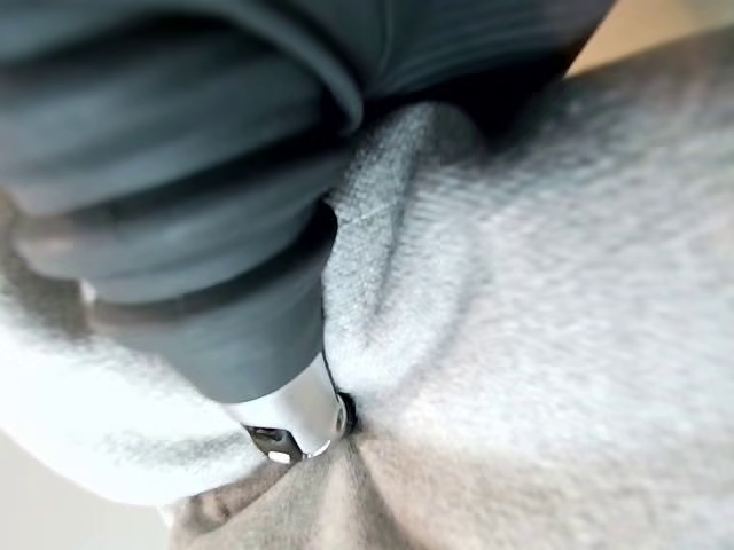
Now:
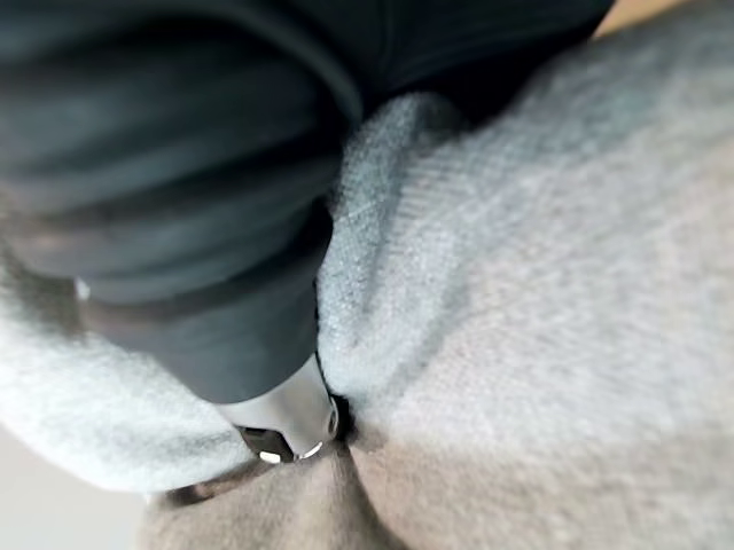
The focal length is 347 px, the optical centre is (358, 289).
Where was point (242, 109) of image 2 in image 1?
on the gripper
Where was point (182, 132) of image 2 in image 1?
on the gripper
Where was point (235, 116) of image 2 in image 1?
on the gripper
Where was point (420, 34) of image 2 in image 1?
on the gripper
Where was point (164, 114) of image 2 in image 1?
on the gripper
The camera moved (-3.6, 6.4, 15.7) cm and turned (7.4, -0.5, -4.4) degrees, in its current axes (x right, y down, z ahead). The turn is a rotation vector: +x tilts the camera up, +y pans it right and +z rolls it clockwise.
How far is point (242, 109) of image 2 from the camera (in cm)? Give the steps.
In image 1: it moves with the camera, so can't triangulate
Depth ≈ 4.8 cm
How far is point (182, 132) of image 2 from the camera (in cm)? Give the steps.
In image 1: it moves with the camera, so can't triangulate
Depth ≈ 4.5 cm
